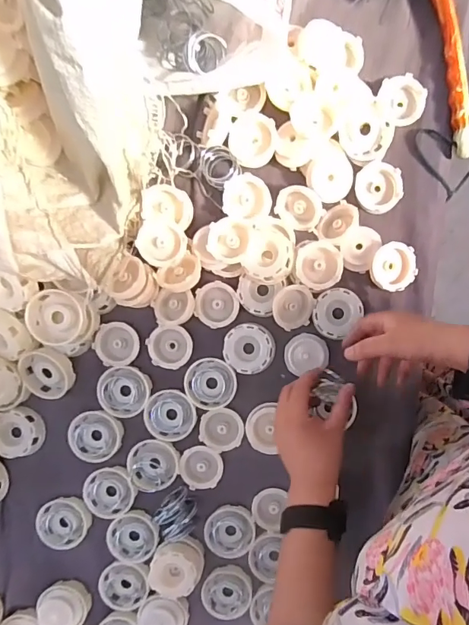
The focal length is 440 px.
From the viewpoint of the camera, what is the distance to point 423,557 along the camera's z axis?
0.224 m

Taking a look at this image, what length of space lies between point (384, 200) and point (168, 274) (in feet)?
0.856

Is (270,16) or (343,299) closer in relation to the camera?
(270,16)

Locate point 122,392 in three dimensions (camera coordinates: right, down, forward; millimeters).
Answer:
(-129, 101, 553)

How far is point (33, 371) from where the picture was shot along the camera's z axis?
569 millimetres

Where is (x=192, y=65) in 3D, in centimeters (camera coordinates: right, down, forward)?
(-3.6, -25.5, 50.3)

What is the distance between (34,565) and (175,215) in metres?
0.462

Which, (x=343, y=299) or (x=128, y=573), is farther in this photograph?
(x=128, y=573)

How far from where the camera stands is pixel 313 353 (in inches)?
19.81

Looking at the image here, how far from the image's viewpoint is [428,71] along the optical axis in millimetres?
483

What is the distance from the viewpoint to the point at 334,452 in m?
0.407

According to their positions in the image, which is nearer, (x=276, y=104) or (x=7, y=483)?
(x=276, y=104)

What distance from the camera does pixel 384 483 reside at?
47.9 cm

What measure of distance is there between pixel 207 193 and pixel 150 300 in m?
0.140

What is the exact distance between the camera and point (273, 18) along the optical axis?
0.434 metres

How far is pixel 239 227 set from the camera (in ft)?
1.661

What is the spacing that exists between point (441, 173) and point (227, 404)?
0.362 m

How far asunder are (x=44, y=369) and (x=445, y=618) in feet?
1.621

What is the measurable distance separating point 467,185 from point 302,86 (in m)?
0.672

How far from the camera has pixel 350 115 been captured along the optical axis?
48.7cm

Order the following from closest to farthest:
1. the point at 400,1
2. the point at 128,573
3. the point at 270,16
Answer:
the point at 270,16 < the point at 400,1 < the point at 128,573

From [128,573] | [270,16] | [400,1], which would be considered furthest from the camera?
[128,573]

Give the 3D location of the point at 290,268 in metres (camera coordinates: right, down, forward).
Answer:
(0.068, -0.046, 0.497)
